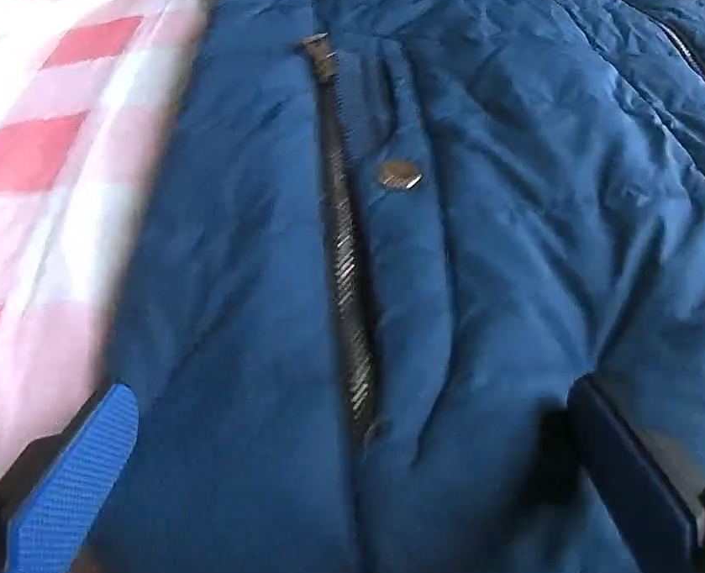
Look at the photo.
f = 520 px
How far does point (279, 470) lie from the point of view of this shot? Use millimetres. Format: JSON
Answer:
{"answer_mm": 103}
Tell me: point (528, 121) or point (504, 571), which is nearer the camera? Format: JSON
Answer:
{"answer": "point (504, 571)"}
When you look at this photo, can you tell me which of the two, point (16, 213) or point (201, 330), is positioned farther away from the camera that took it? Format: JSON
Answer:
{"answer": "point (16, 213)"}
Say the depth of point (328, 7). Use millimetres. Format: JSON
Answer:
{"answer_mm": 232}
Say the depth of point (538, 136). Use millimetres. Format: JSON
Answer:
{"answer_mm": 163}
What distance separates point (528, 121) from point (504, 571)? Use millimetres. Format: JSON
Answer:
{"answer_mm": 142}
